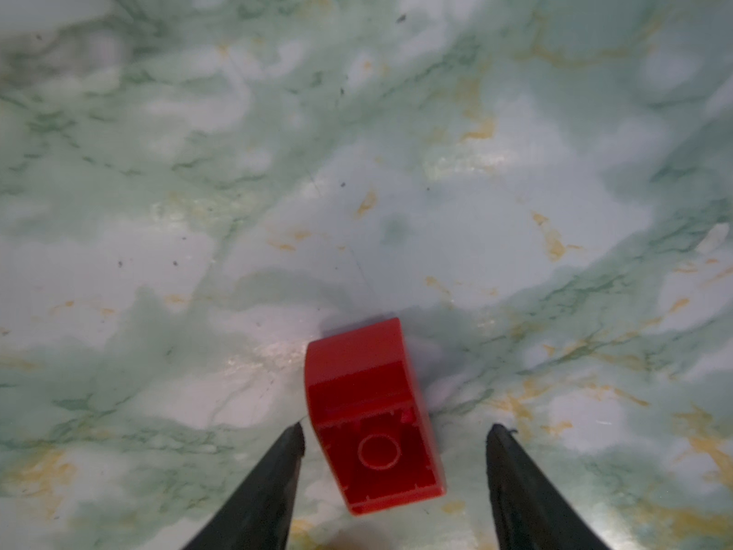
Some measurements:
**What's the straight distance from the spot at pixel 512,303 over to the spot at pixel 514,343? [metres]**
0.014 metres.

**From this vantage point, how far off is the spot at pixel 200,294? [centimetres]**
10.9 centimetres.

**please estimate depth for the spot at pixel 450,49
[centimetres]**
8.1 centimetres.

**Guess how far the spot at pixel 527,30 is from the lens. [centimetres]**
7.8 centimetres.

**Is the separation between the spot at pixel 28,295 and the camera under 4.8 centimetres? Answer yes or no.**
No.

